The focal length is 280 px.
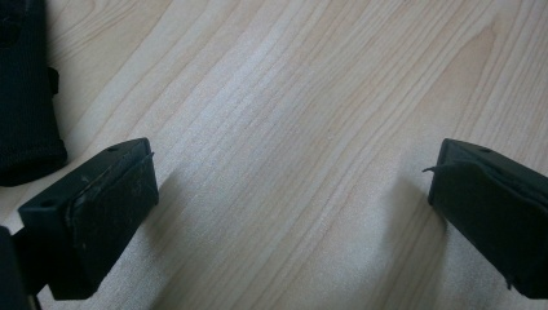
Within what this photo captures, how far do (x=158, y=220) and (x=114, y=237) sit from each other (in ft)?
0.092

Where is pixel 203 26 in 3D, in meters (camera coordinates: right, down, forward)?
(-0.031, -0.057, 0.125)

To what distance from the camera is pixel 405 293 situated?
0.084m

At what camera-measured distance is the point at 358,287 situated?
8.5 cm

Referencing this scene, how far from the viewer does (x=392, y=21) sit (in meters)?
0.127

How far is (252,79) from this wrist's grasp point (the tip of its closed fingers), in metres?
0.038

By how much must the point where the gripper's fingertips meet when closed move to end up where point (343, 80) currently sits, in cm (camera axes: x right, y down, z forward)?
(1.8, -3.2, 0.2)

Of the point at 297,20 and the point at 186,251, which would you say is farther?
the point at 297,20

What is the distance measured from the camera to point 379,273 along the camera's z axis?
0.087 m

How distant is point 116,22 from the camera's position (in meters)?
0.125

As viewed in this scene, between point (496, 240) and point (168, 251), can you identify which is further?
point (168, 251)

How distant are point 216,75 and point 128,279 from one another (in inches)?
3.12

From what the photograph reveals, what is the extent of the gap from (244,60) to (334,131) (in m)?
0.048

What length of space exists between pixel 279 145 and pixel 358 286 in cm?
5.3

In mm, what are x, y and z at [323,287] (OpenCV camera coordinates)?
(15, 40, 85)

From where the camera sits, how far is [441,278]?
0.086m

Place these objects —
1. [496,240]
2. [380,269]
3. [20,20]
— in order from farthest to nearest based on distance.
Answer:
1. [20,20]
2. [380,269]
3. [496,240]

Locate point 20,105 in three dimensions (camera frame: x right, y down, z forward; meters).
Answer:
(-0.083, -0.016, 0.091)

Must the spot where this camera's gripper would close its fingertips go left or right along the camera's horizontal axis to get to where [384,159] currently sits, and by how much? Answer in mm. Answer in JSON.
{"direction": "right", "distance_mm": 30}

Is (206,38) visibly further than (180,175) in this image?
Yes

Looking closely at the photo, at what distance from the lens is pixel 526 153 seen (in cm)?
10.3

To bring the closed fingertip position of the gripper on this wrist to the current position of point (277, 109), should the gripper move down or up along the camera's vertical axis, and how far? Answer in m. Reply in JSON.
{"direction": "up", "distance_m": 0.020}

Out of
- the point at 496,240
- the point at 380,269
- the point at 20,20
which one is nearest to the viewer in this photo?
the point at 496,240

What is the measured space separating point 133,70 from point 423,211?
0.402 ft

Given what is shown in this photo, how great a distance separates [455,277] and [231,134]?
87 mm

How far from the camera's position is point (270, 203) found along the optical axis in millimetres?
95

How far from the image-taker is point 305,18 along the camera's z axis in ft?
0.417
